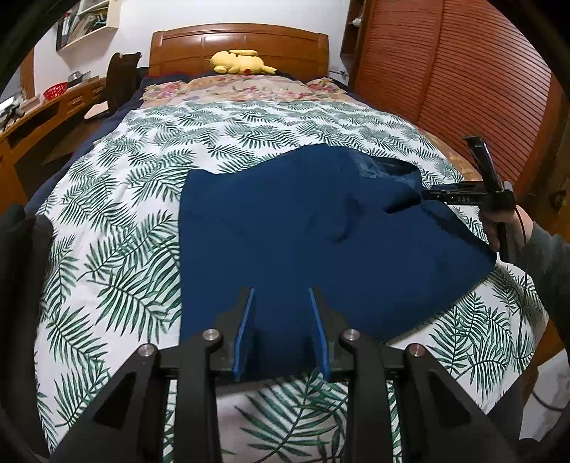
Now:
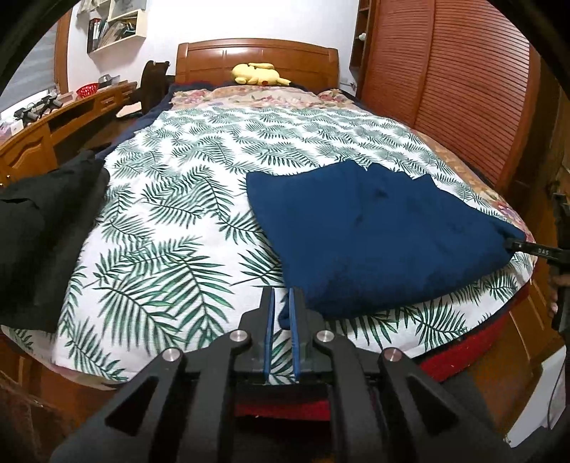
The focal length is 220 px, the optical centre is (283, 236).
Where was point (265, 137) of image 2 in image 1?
[250, 146]
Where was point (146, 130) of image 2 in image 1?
[107, 139]
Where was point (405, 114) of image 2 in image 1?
[407, 109]
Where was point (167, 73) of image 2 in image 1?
[139, 65]
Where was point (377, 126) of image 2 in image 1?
[382, 124]
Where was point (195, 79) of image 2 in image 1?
[171, 70]
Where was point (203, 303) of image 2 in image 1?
out of view
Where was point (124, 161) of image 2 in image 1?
[74, 193]
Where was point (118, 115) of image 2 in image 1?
[86, 116]
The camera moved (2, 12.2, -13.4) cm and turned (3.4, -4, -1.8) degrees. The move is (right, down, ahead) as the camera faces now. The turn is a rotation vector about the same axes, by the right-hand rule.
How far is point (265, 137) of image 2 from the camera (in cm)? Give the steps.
Same point in image 1: (250, 146)
Lens distortion: too large to triangulate
Estimated depth ≈ 63.1 cm
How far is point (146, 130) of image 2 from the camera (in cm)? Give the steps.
Same point in image 1: (107, 139)
Lens distortion: too large to triangulate
Estimated depth ≈ 67.5 cm
